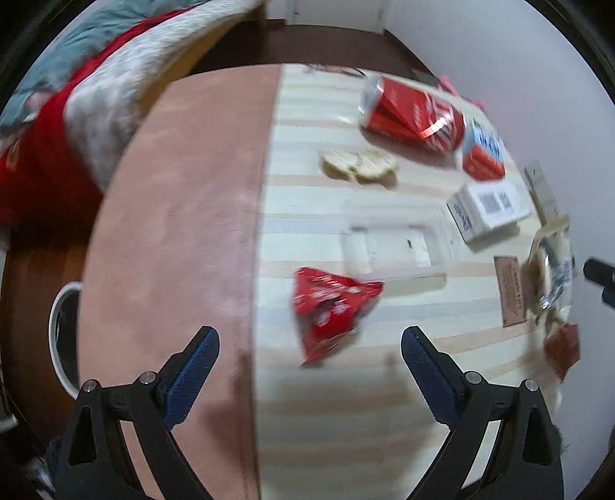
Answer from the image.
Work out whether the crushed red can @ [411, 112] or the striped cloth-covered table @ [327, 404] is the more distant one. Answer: the crushed red can
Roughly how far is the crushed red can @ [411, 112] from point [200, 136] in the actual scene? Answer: roughly 223 mm
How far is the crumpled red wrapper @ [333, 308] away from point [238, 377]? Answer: roughly 84 mm
